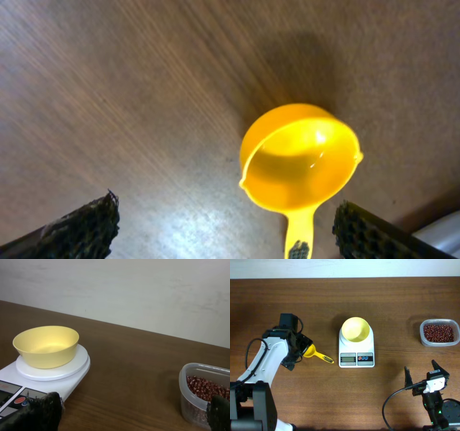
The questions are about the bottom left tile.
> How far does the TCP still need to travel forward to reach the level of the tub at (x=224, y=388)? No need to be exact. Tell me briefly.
Approx. 18 cm.
